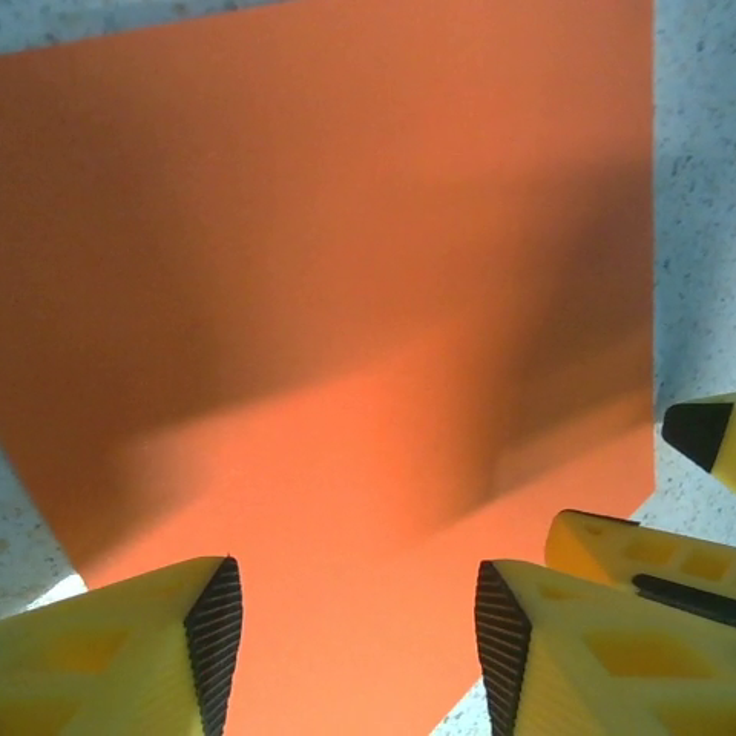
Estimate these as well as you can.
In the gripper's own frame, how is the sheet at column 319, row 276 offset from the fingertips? 0.8cm left / 3.6cm up / 4.2cm forward
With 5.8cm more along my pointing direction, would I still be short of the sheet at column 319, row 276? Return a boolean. false
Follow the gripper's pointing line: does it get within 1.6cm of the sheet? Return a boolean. false
